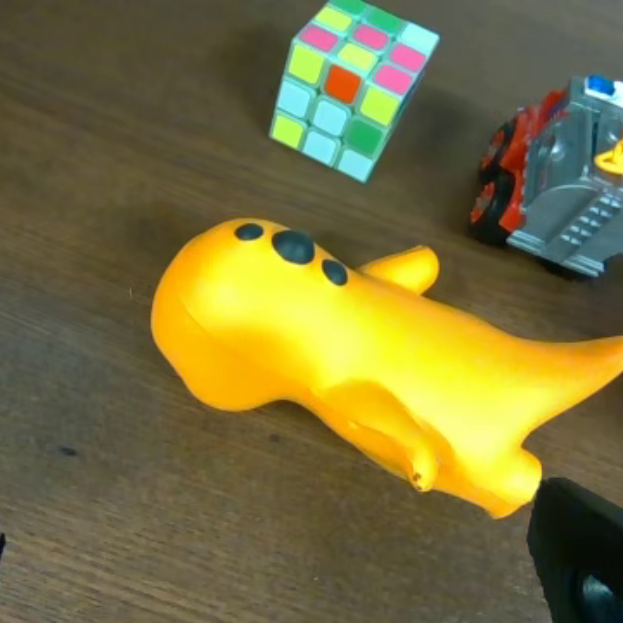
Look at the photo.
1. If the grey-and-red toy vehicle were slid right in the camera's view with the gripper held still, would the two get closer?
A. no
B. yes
A. no
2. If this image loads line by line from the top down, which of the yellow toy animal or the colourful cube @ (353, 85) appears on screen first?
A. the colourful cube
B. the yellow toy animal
A. the colourful cube
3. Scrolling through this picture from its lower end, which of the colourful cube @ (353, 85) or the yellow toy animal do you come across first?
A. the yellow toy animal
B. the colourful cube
A. the yellow toy animal
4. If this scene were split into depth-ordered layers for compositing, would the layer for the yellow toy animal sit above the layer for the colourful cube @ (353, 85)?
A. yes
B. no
A. yes
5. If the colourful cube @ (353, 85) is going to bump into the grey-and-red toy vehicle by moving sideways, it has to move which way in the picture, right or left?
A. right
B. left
A. right
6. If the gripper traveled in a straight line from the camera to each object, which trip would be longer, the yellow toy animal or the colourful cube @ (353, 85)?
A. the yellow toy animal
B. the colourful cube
B. the colourful cube
